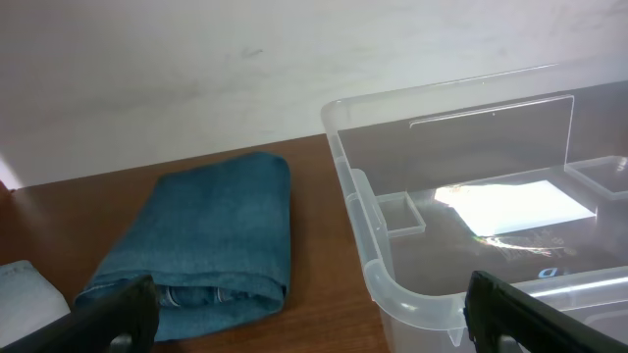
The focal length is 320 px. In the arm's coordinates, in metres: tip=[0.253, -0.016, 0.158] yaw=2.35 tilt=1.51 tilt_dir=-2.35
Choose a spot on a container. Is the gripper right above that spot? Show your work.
Container: pixel (481, 160)
Going straight down, the gripper lands: below the image
Error right in the image ≈ 0.189 m
Error up in the image ≈ 0.285 m
Image right, in the arm's axes = (cos(yaw), sin(yaw)) = (cos(2.35), sin(2.35)) = (-0.703, 0.711)
Image up, in the arm's axes = (-sin(yaw), cos(yaw)) = (-0.711, -0.703)
Move = error right * image right + error up * image up = 0.189 * (-0.703, 0.711) + 0.285 * (-0.711, -0.703) = (-0.336, -0.066) m
Target = tip + move = (0.253, -0.016) + (-0.336, -0.066) = (-0.083, -0.082) m
Length of the move = sqrt((-0.336)^2 + (-0.066)^2) = 0.342 m
Lined up (within 0.02 m)? 0.342 >= 0.02, so no
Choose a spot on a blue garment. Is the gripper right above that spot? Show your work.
Blue garment: pixel (206, 240)
Going straight down, the gripper lands: below the image
Error right in the image ≈ -0.126 m
Error up in the image ≈ 0.177 m
Image right, in the arm's axes = (cos(yaw), sin(yaw)) = (cos(2.35), sin(2.35)) = (-0.703, 0.711)
Image up, in the arm's axes = (-sin(yaw), cos(yaw)) = (-0.711, -0.703)
Move = error right * image right + error up * image up = -0.126 * (-0.703, 0.711) + 0.177 * (-0.711, -0.703) = (-0.037, -0.214) m
Target = tip + move = (0.253, -0.016) + (-0.037, -0.214) = (0.216, -0.230) m
Length of the move = sqrt((-0.037)^2 + (-0.214)^2) = 0.217 m
Lined up (within 0.02 m)? 0.217 >= 0.02, so no
